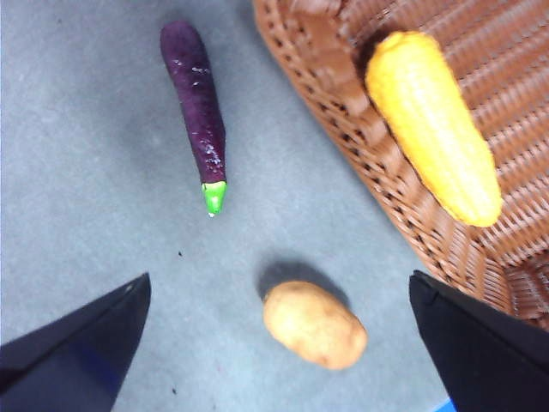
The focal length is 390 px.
**Question:** does the gripper need to shift left to line up with the yellow ridged vegetable
Return a boolean.
**Answer:** false

**Question:** Ignoring left-right and up-down, how far ahead of the fingers along the tool axis is the yellow ridged vegetable? Report lengths in m.
**Answer:** approximately 0.147 m

**Question:** In the wrist cam, what up/down offset separates the end effector's pointing axis from the yellow ridged vegetable? Report lengths in m.
**Answer:** 0.032 m up

